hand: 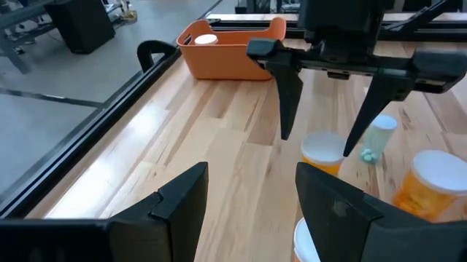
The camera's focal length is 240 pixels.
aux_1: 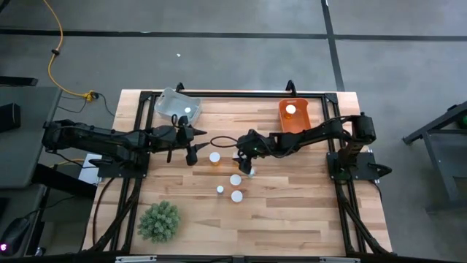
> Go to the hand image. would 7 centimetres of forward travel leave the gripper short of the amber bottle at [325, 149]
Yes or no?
yes
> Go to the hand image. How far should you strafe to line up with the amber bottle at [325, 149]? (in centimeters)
Probably 8.1 centimetres right.
